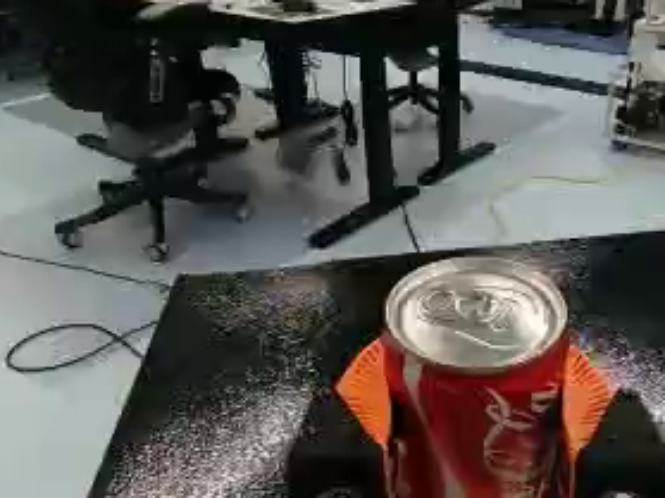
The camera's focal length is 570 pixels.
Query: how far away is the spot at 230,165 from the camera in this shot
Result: about 115.2 in
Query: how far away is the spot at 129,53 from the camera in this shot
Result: about 70.9 in
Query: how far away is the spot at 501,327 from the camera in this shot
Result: about 6.2 in
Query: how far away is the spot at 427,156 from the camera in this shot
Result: about 110.2 in
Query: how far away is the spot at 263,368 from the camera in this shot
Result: about 15.1 in
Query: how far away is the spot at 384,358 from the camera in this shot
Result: about 6.8 in
